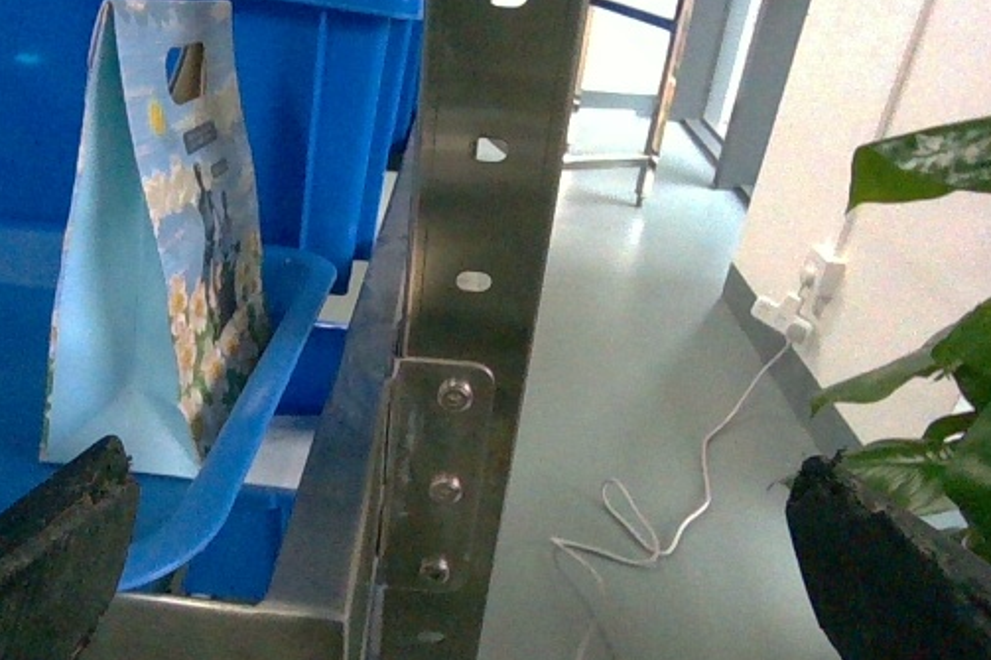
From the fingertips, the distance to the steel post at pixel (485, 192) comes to 17.8 cm.
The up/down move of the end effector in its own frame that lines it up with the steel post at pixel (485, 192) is 3.6 cm down.
